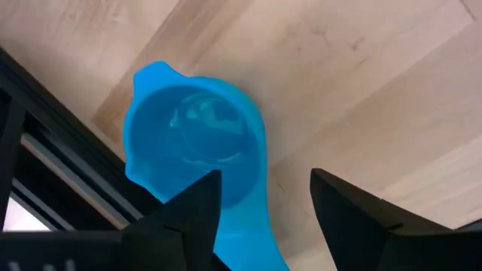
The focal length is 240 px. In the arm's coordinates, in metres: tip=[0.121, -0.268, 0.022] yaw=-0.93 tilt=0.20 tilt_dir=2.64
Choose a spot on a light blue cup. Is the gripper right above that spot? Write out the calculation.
Light blue cup: at (194, 127)
Where the gripper would land: (271, 147)
Gap right in the picture ≈ -0.044 m
Gap up in the picture ≈ 0.011 m
Picture right, in the arm's axes = (cos(yaw), sin(yaw)) = (cos(-0.93), sin(-0.93)) = (0.598, -0.802)
Picture up, in the arm's axes = (-sin(yaw), cos(yaw)) = (0.802, 0.598)
Move = gap right · picture right + gap up · picture up = -0.044 · (0.598, -0.802) + 0.011 · (0.802, 0.598) = (-0.017, 0.042) m
Goal = tip + move = (0.121, -0.268) + (-0.017, 0.042) = (0.104, -0.226) m
Length of the move = √((-0.017)² + 0.042²) = 0.045 m
Lined up (within 0.02 m)? 0.045 ≥ 0.02, so no
